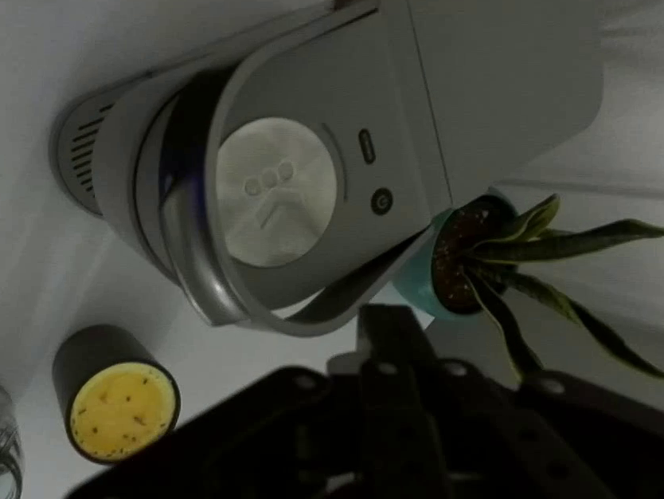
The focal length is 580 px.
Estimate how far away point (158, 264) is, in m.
0.261
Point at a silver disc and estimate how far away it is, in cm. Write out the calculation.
Position in the image: (276, 182)
Opposite edges: (268, 118), (286, 263)
Size in the image = √((286 − 268)² + (263 − 118)²) = 146 px
Real size ≈ 6.4 cm
Distance = focal length × real size ÷ size in the image = 580 × 6.4 ÷ 146 = 25.4 cm
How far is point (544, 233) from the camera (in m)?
0.516
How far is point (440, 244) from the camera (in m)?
0.575
